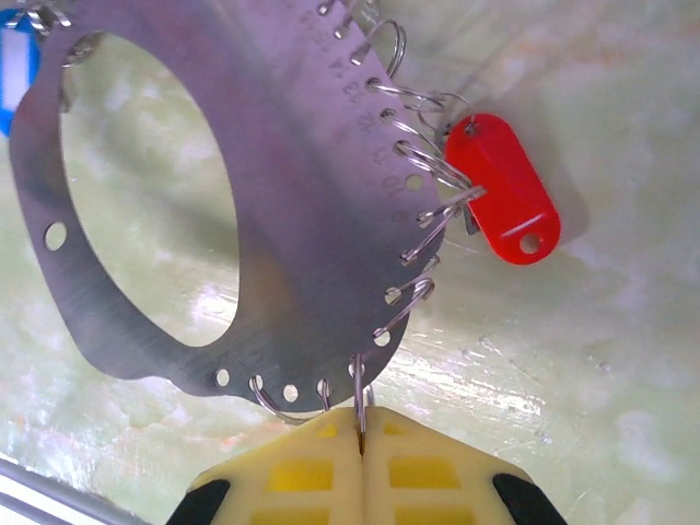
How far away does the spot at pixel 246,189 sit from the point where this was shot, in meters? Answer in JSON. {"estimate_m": 0.130}
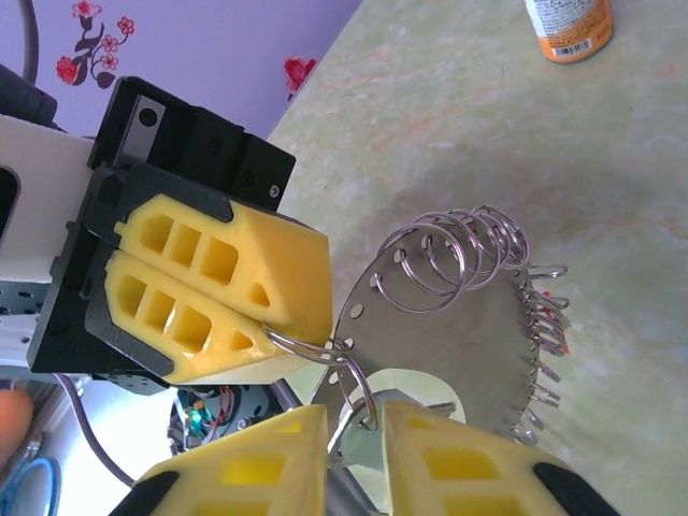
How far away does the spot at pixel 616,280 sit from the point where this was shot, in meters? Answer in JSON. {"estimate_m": 0.262}
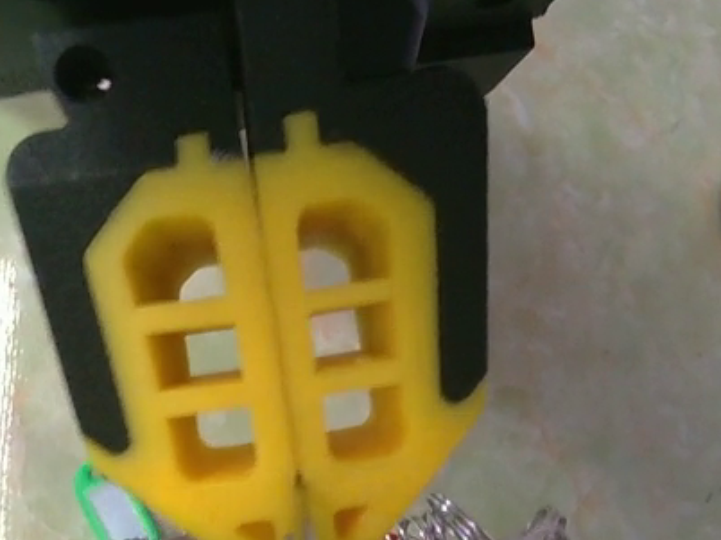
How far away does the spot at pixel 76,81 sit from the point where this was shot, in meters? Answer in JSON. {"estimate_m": 0.077}
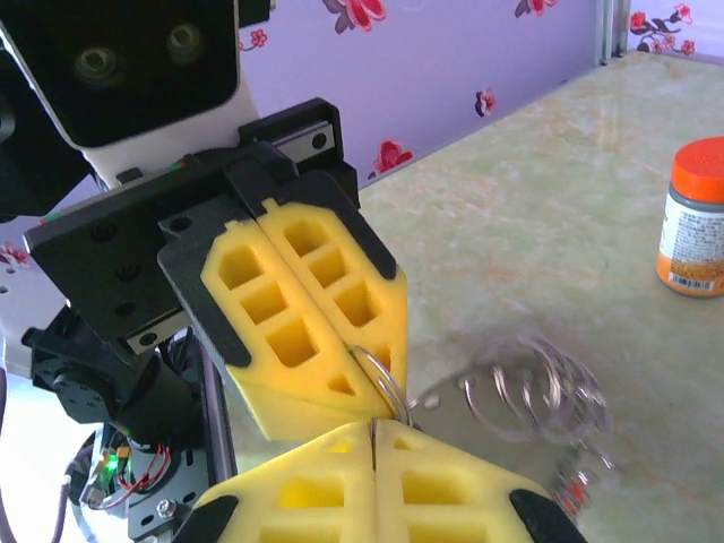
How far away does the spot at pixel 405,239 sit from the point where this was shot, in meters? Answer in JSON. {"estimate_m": 0.498}
